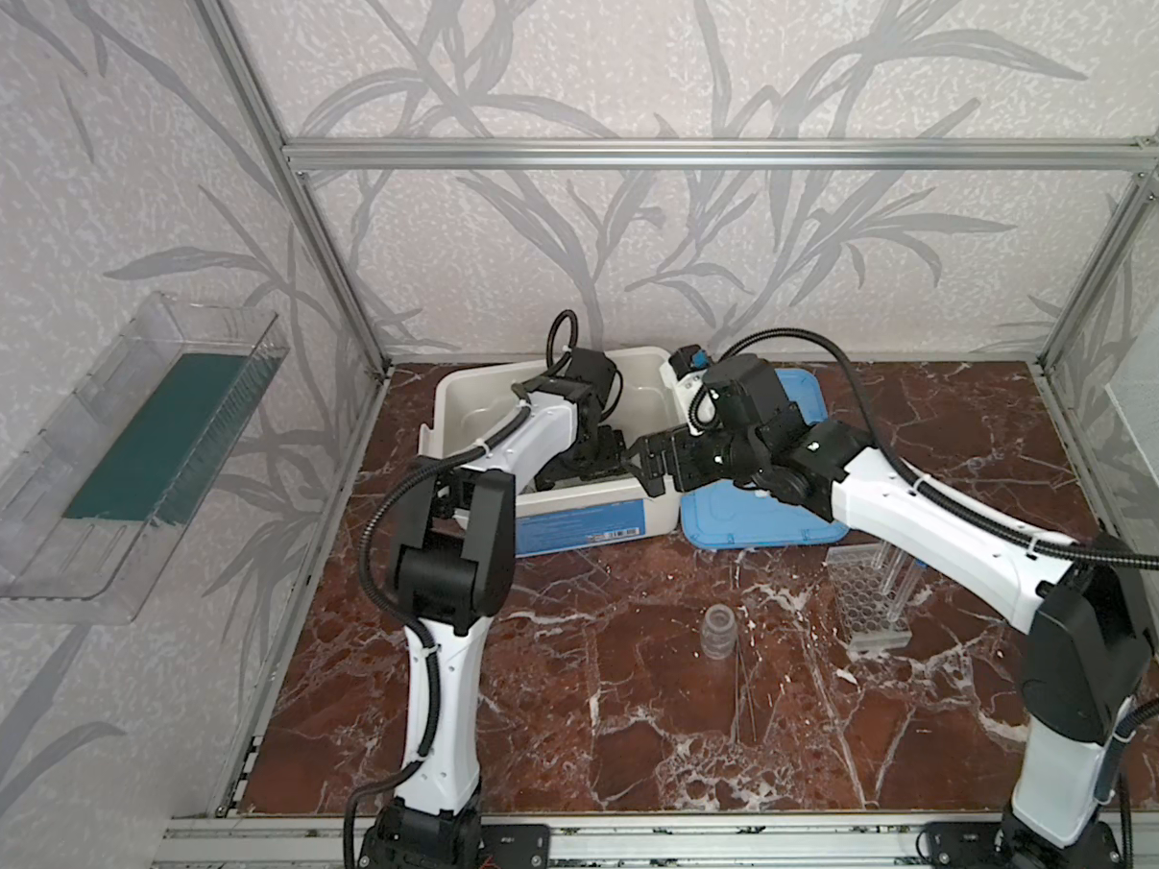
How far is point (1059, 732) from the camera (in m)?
0.514
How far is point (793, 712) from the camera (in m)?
0.861
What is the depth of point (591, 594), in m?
0.958
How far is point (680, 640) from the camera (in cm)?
91.6
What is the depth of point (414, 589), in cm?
59.6
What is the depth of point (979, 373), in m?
1.234
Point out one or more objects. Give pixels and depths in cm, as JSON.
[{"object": "clear test tube rack", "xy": [875, 587], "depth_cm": 93.8}, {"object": "small glass jar", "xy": [718, 633], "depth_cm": 84.8}]
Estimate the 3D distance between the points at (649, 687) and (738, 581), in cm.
18.7
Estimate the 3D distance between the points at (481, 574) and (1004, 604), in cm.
40.7
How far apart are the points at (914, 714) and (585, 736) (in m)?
0.398
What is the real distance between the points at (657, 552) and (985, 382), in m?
0.648
